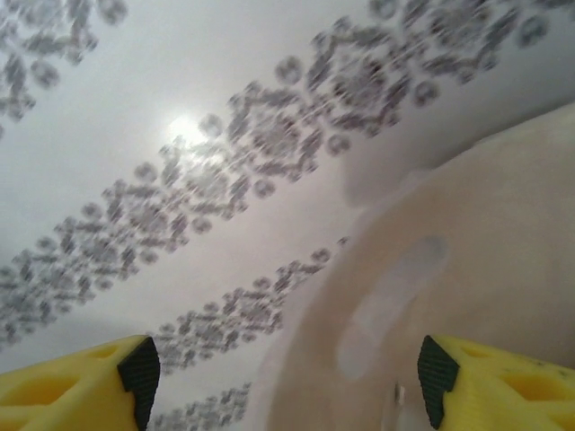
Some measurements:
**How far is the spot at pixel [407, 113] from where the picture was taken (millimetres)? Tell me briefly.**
The spot at pixel [407, 113] lies at roughly 215 millimetres from the camera.

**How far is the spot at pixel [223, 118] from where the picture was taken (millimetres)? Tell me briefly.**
The spot at pixel [223, 118] lies at roughly 219 millimetres from the camera.

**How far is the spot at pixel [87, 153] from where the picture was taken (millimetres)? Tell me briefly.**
The spot at pixel [87, 153] lies at roughly 235 millimetres from the camera.

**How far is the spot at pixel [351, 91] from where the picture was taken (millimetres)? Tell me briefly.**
The spot at pixel [351, 91] lies at roughly 208 millimetres from the camera.

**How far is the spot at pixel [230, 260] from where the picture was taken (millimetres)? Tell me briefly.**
The spot at pixel [230, 260] lies at roughly 293 millimetres from the camera.

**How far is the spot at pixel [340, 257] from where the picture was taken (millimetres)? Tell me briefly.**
The spot at pixel [340, 257] lies at roughly 165 millimetres from the camera.

